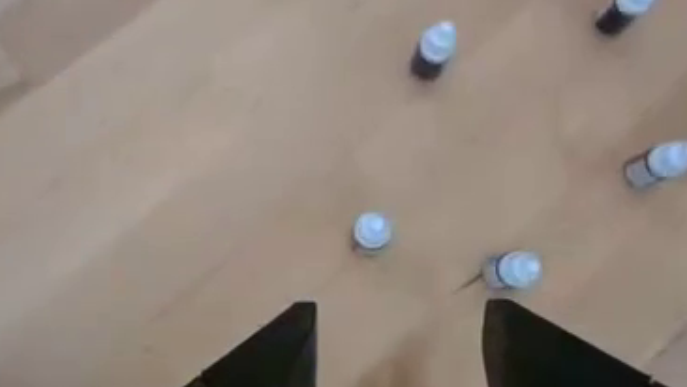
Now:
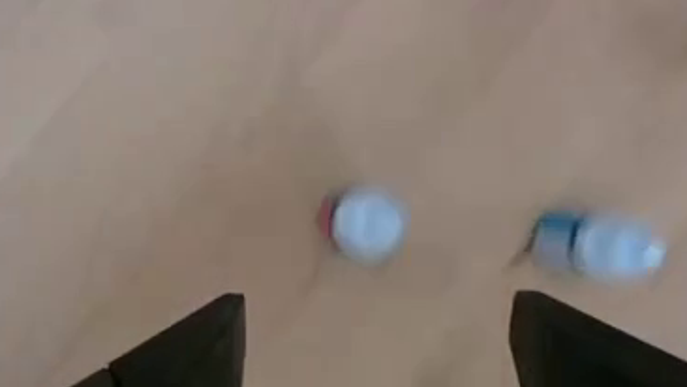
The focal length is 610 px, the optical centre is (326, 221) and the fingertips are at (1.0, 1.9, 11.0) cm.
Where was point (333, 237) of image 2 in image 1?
[353, 242]
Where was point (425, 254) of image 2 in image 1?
[411, 263]
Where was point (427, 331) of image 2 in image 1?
[407, 313]
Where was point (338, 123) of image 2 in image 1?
[366, 180]
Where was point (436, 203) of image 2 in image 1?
[421, 234]
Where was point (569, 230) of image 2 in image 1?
[498, 259]
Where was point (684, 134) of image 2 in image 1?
[590, 219]
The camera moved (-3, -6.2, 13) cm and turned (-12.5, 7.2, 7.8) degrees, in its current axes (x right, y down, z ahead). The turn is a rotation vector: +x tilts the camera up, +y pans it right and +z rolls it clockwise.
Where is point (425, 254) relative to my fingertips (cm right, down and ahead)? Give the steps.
Match in image 1: (411, 263)
Lens distortion: small
Without the rotation = (411, 263) rotated by (12.5, -7.2, -7.8) degrees = (330, 123)
Parallax in y = 123 - 254 = -131 px
Pixels from centre = 123 - 221 = -98 px
Depth = (focal length * move down - pixels from centre * move ahead) / parallax = (610 * (-6.2) - (-98) * 13) / (-131) = (-3782 - (-1274)) / (-131) = -2508 / (-131) = 19.1 cm
Right of the camera = (x - centre x) * depth / focal length = (425 - 326) * 19.1 / 610 = 3.1 cm
Down from the camera = (y - centre y) * depth / focal length = (254 - 221) * 19.1 / 610 = 1.0 cm
Offset = (right, down, depth) - fingertips = (3.1, 1.0, 19.1) - (1.0, 1.9, 11.0) = (2.1, -0.9, 8.1) cm
If I closed now, would that point be between the fingertips? no
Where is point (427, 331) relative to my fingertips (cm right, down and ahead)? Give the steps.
Match in image 1: (407, 313)
Lens distortion: small
Without the rotation = (407, 313) rotated by (12.5, -7.2, -7.8) degrees = (332, 173)
Parallax in y = 173 - 331 = -158 px
Pixels from centre = 173 - 221 = -48 px
Depth = (focal length * move down - pixels from centre * move ahead) / parallax = (610 * (-6.2) - (-48) * 13) / (-158) = (-3782 - (-624)) / (-158) = -3158 / (-158) = 20.0 cm
Right of the camera = (x - centre x) * depth / focal length = (427 - 326) * 20.0 / 610 = 3.3 cm
Down from the camera = (y - centre y) * depth / focal length = (331 - 221) * 20.0 / 610 = 3.6 cm
Offset = (right, down, depth) - fingertips = (3.3, 3.6, 20.0) - (1.0, 1.9, 11.0) = (2.3, 1.7, 9.0) cm
If I closed now, would that point be between the fingertips? no
